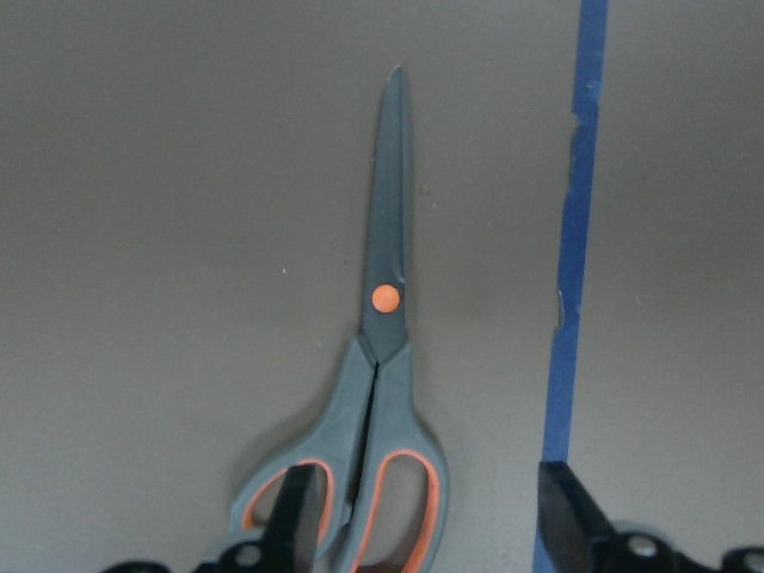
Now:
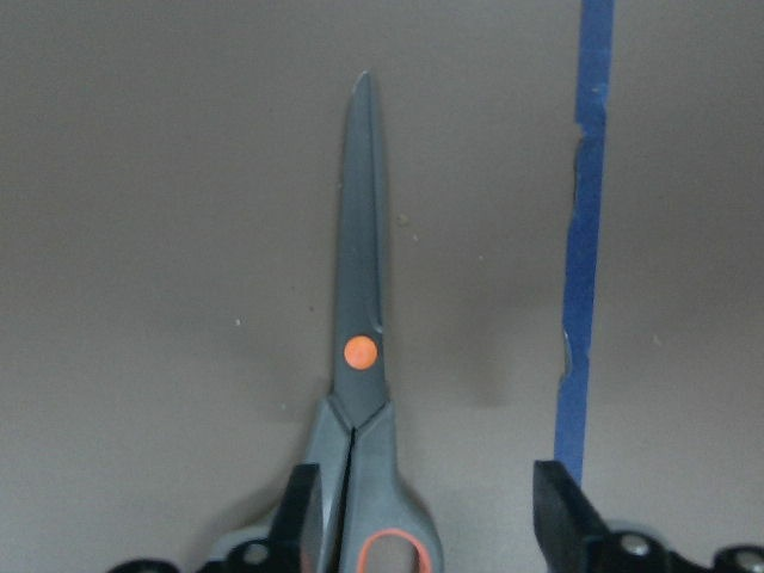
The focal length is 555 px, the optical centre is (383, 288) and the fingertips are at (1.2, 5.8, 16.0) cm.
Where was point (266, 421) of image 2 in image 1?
[304, 355]
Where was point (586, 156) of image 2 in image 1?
[581, 142]
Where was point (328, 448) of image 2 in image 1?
[356, 378]
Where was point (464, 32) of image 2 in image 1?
[481, 36]
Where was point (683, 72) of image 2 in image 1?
[665, 73]
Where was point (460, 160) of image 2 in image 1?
[474, 141]
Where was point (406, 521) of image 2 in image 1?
[419, 444]
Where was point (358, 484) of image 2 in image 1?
[380, 410]
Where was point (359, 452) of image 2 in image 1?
[381, 383]
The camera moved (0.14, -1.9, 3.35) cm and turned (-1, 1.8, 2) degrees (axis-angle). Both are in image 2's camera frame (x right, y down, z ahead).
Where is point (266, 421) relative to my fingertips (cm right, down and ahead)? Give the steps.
Match in image 1: (304, 355)
Lens distortion: small
With the camera's turn undone = (304, 355) rotated by (1, -1.8, -2) degrees = (289, 349)
Shift in y = 349 - 421 = -72 px
Pixels from centre = 349 - 288 = 61 px
Depth = (focal length * move down - pixels from centre * move ahead) / shift = (555 * (-1.9) - 61 * 3.35) / (-72) = (-1054.5 - 204.35) / (-72) = -1258.85 / (-72) = 17.5 cm
Right of the camera = (x - centre x) * depth / focal length = (266 - 383) * 17.5 / 555 = -3.7 cm
Down from the camera = (y - centre y) * depth / focal length = (421 - 288) * 17.5 / 555 = 4.2 cm
From the fingertips = (right, down, depth) - fingertips = (-3.7, 4.2, 17.5) - (1.2, 5.8, 16.0) = (-4.9, -1.6, 1.5) cm
Between the fingers? maybe
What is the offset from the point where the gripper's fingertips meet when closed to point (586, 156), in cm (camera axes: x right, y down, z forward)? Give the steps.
Match in image 1: (581, 142)
Lens distortion: small
With the camera's turn undone = (581, 142) rotated by (1, -1.8, -2) degrees = (557, 127)
Shift in x = 557 - 586 = -29 px
Pixels from centre = 557 - 383 = 174 px
Depth = (focal length * move right - pixels from centre * move ahead) / shift = (555 * 0.14 - 174 * 3.35) / (-29) = (77.7 - 582.9) / (-29) = -505.2 / (-29) = 17.4 cm
Right of the camera = (x - centre x) * depth / focal length = (586 - 383) * 17.4 / 555 = 6.4 cm
Down from the camera = (y - centre y) * depth / focal length = (156 - 288) * 17.4 / 555 = -4.1 cm
From the fingertips = (right, down, depth) - fingertips = (6.4, -4.1, 17.4) - (1.2, 5.8, 16.0) = (5.2, -9.9, 1.4) cm
Between the fingers? no
